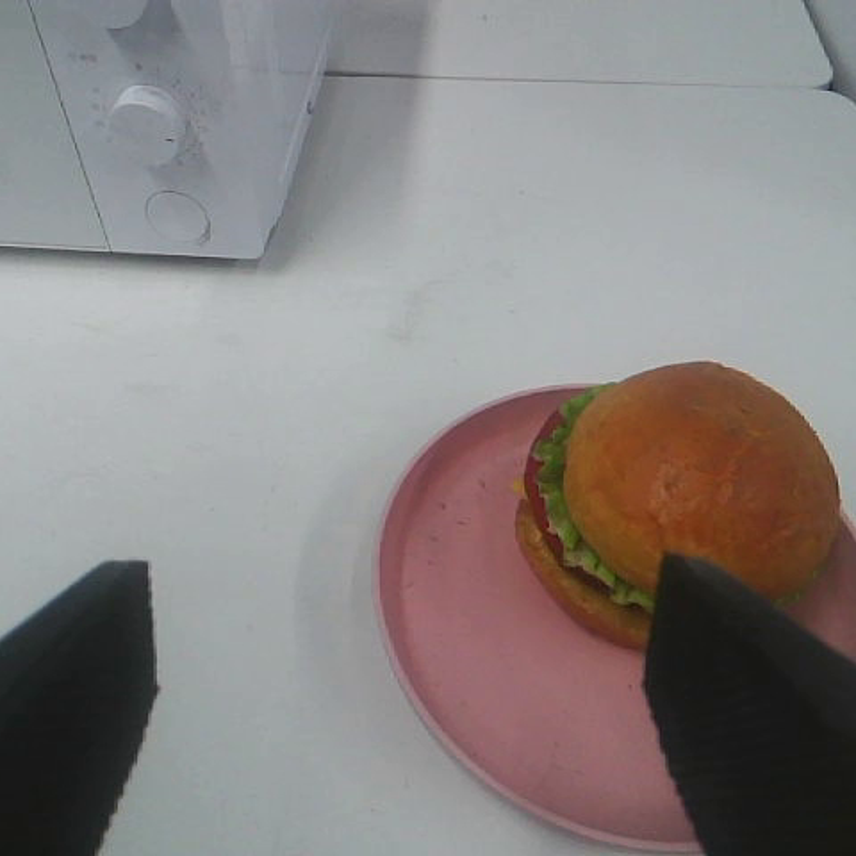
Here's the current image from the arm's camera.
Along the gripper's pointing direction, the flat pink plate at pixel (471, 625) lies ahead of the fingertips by 22 centimetres.
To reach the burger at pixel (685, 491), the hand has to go right.
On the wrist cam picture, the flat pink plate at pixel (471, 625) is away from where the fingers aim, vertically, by 16 centimetres down.
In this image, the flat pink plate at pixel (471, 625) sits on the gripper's right.
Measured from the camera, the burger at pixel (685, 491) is 31 centimetres away.
